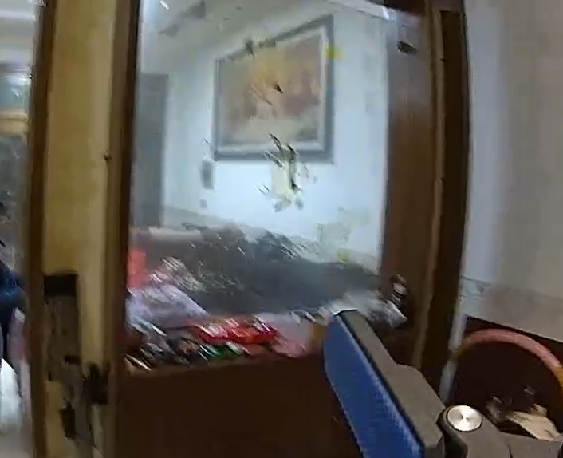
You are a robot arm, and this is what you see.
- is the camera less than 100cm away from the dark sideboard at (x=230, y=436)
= no
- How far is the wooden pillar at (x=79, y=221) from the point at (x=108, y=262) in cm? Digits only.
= 14
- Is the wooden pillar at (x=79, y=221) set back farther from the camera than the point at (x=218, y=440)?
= no
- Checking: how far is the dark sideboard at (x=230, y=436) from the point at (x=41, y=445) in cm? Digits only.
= 60
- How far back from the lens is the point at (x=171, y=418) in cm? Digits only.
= 139
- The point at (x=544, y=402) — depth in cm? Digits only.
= 169
